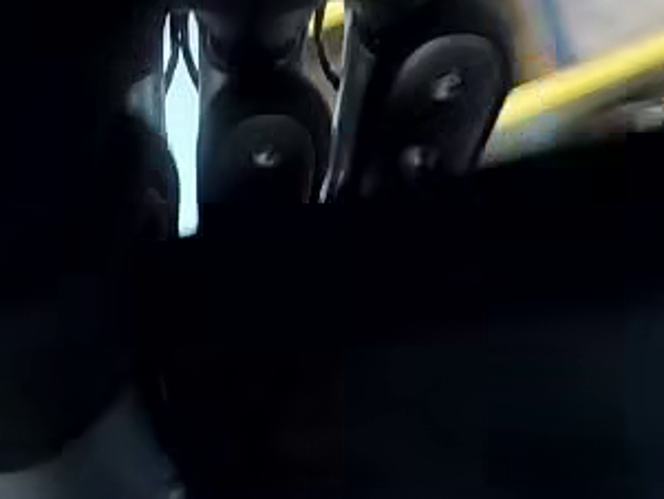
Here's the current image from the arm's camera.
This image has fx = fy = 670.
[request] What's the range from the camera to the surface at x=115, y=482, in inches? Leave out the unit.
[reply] 3.0
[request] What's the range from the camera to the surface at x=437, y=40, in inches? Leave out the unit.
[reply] 3.7
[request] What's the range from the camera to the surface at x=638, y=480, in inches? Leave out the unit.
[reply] 3.6
